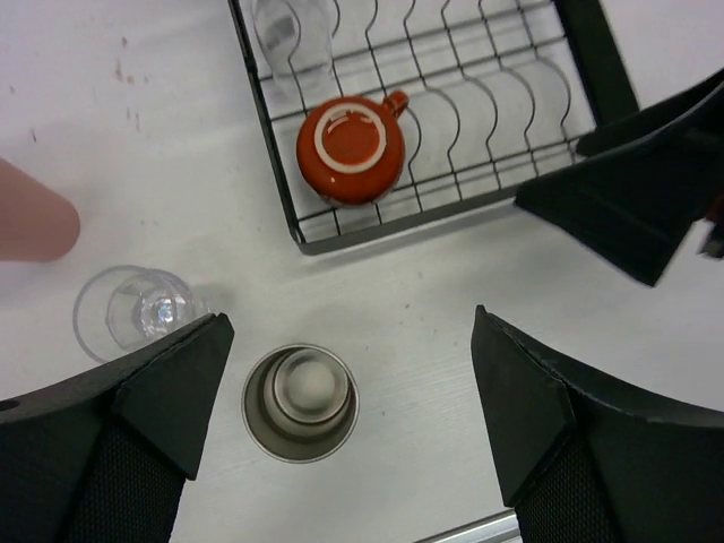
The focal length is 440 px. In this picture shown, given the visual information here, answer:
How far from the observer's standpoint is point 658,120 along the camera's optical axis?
0.25 m

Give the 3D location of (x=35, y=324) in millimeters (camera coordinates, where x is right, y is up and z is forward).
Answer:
(-282, -42, 369)

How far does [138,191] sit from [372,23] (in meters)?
0.26

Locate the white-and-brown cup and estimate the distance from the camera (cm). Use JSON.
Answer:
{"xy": [301, 403], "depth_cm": 37.0}

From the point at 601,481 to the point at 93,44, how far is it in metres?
0.50

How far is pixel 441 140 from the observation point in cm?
39.2

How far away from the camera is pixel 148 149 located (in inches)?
15.29

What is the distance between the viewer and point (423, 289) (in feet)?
1.26

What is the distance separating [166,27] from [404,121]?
0.24 metres

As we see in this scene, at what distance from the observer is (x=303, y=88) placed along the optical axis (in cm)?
37.6

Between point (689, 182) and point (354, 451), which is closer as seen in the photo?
point (689, 182)

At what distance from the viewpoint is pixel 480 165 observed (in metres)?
0.39

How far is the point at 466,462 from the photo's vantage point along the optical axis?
0.37 m

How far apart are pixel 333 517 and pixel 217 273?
0.23m

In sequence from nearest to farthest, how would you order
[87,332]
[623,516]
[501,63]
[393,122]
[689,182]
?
[623,516], [689,182], [87,332], [393,122], [501,63]

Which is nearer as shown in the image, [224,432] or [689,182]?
[689,182]

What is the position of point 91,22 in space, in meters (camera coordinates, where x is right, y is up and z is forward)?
(-0.254, 0.231, 0.399)

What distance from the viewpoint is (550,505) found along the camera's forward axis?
0.301 ft
